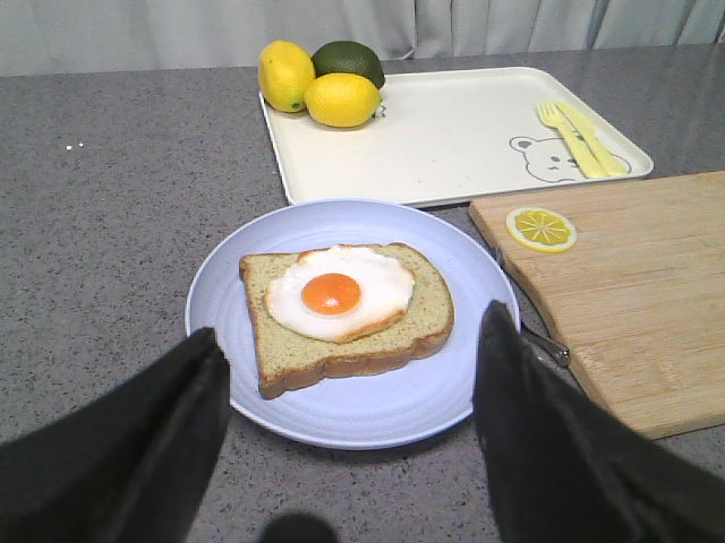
Can you tell how far the spot at pixel <370, 427> is from the camera? Roughly is fine. Don't use digits. three hundred thirty-four millimetres
What's the straight distance from the spot at pixel <5, 145> over to the spot at pixel <370, 427>? Roughly is fine. Don't use digits. four hundred seventy-nine millimetres
What's the depth of the spot at pixel <549, 523> in this frame? Roughly is fine. Don't use digits. eighty-four millimetres
Which of these is closer to the viewer: the spot at pixel <496, 76> or the spot at pixel <414, 405>? the spot at pixel <414, 405>
Looking at this photo, what's the depth of the spot at pixel <5, 145>? Roughly is fine. Don't use digits. five hundred sixty-three millimetres
In this image, which is closer: the spot at pixel <657, 353> or the spot at pixel <188, 378>? the spot at pixel <188, 378>
